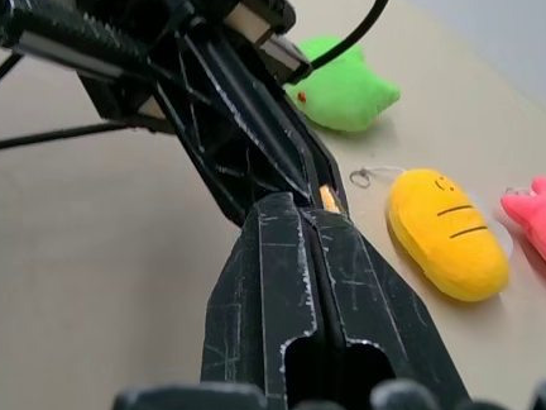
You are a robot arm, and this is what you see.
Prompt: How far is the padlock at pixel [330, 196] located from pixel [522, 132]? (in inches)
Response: 18.5 in

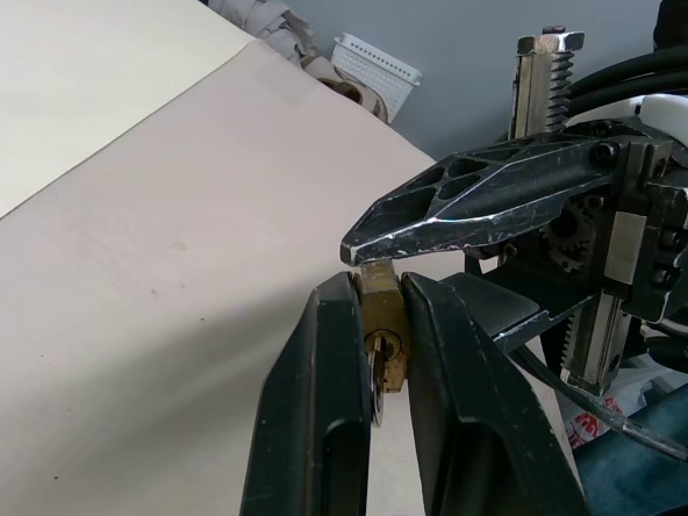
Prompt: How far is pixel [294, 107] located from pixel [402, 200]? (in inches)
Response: 15.6 in

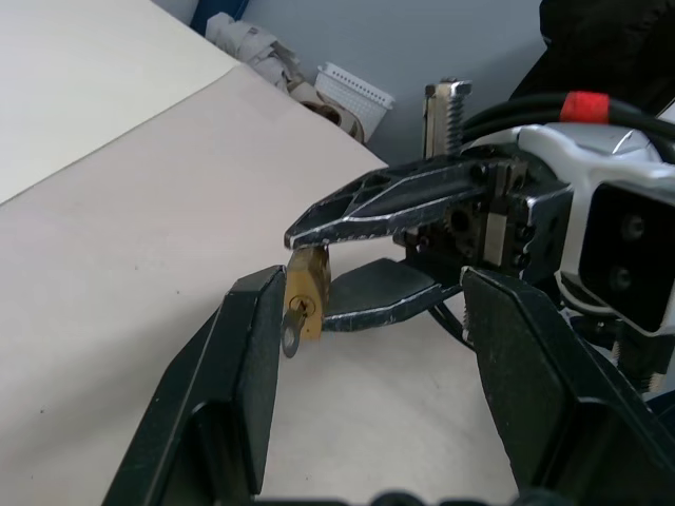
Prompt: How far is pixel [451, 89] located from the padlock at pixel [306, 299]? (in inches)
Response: 3.5 in

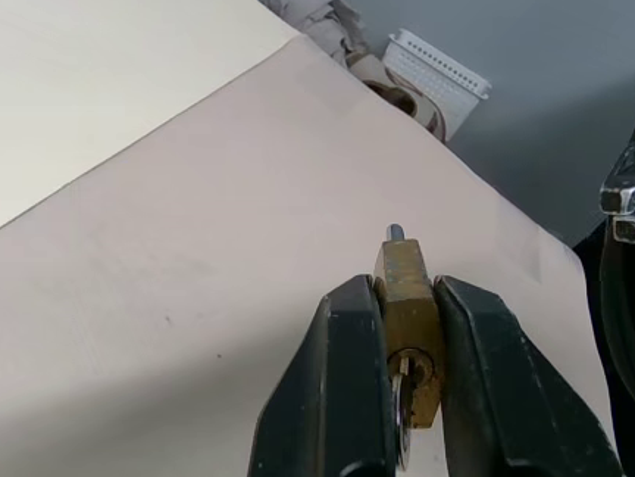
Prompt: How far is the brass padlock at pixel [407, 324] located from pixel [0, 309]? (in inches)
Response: 7.2 in

